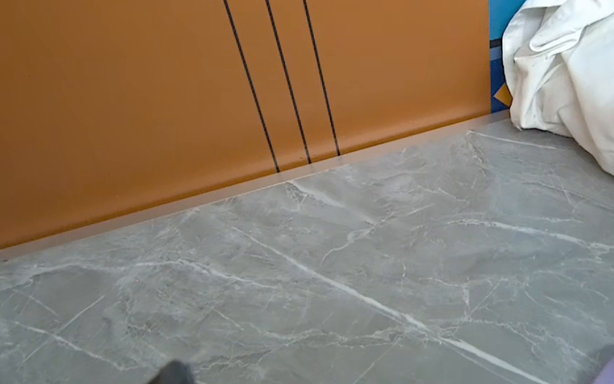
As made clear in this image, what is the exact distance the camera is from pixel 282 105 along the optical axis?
1.815 feet

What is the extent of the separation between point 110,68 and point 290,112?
173 millimetres

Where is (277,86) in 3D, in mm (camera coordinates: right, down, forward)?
(-29, -109, 540)

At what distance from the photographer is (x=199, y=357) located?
1.406ft

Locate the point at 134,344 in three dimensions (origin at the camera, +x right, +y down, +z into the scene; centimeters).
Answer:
(-12.8, 10.8, 45.6)

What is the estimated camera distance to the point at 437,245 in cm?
43.5

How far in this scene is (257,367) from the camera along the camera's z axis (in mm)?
406

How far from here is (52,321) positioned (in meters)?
0.50

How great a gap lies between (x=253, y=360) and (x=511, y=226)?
23.8 cm

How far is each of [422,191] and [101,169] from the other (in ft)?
1.11

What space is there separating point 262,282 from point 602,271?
0.29 metres

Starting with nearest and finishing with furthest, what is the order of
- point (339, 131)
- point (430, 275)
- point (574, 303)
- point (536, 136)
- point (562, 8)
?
point (574, 303), point (430, 275), point (562, 8), point (536, 136), point (339, 131)

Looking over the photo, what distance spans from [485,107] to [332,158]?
0.666 feet

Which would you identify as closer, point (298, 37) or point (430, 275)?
point (430, 275)

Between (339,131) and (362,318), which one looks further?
(339,131)

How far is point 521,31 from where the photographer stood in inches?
19.32

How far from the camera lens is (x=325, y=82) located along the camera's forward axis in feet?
1.77

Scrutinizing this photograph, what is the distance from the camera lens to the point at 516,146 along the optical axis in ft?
1.63

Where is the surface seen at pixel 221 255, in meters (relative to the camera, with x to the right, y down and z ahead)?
(-0.073, 0.051, 0.500)

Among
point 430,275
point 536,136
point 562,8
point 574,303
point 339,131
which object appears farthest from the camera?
point 339,131

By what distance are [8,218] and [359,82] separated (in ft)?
1.26

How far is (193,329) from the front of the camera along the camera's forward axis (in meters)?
0.45

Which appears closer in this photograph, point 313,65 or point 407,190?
point 407,190
